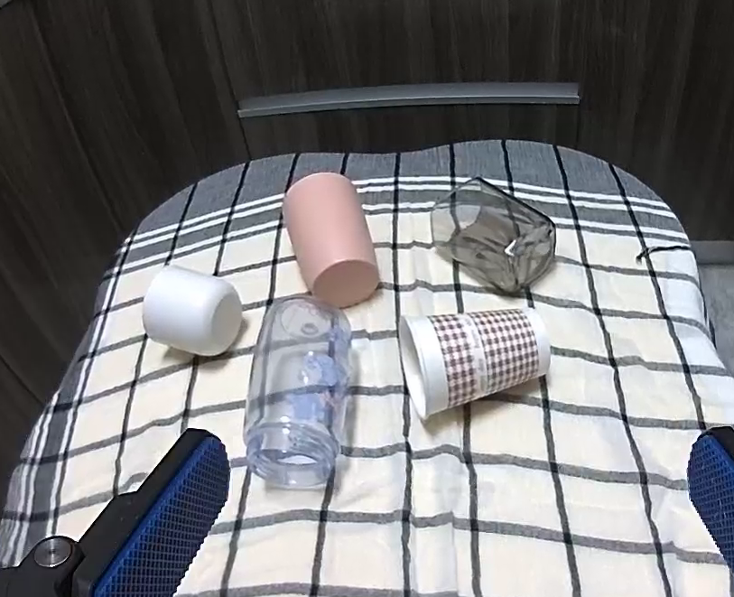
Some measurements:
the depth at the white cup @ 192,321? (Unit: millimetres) ~416 mm
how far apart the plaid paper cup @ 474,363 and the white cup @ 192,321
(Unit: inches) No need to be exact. ~8 in
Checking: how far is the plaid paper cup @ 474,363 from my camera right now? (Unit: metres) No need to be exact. ~0.35 m
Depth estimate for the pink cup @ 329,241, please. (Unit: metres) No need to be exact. ~0.44 m
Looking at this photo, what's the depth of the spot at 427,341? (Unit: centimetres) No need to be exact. ~35 cm
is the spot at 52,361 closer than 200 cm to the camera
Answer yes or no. Yes
